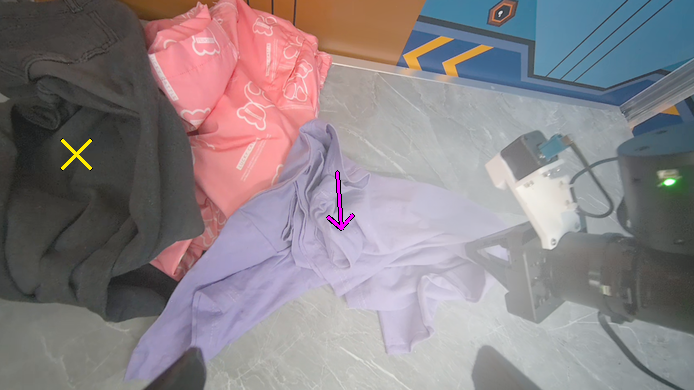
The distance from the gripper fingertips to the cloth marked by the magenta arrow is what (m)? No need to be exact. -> ~0.23 meters.
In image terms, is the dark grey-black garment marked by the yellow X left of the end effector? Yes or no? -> Yes.
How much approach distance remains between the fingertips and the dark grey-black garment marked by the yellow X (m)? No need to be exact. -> ~0.20 meters.
